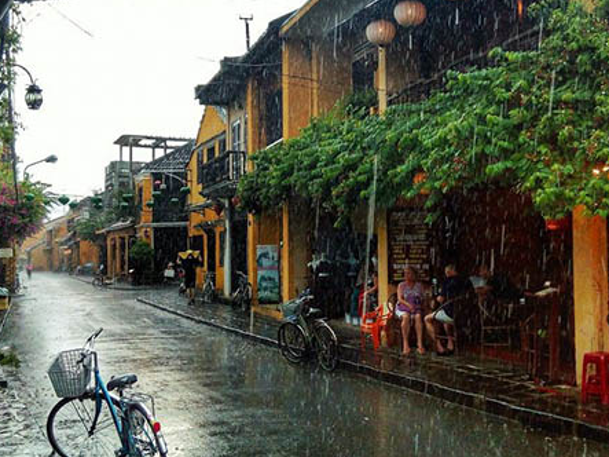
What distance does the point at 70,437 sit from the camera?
7266 mm

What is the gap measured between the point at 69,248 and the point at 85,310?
57.4m

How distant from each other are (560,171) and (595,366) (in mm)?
2738

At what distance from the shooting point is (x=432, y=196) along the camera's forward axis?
960 cm

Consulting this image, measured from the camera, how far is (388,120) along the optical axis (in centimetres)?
1231

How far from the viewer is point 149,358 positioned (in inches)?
523

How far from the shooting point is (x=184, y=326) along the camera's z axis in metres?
19.4

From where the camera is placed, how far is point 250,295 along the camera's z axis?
22.3 metres

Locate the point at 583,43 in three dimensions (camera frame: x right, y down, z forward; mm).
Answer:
(3091, -2049, 7805)

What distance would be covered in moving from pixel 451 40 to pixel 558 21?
583 cm

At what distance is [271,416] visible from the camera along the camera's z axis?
27.5 ft

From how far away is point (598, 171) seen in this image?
25.1 feet

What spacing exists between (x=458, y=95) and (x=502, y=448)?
5101mm

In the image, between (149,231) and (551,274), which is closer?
(551,274)

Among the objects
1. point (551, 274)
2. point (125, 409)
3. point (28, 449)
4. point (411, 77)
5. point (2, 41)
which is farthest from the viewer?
point (411, 77)

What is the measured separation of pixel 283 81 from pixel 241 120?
5.68 metres

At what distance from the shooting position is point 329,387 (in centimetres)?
1032

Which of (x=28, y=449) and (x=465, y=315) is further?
(x=465, y=315)

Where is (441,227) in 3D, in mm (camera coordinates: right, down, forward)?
(2725, -14, 14090)

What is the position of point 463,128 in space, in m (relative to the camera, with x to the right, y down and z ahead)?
(1.88, -1.18, 8.38)

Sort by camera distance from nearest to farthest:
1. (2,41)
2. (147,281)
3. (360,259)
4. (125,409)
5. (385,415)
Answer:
(125,409) < (385,415) < (2,41) < (360,259) < (147,281)

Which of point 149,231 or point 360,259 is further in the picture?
point 149,231

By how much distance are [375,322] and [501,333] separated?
2378 millimetres
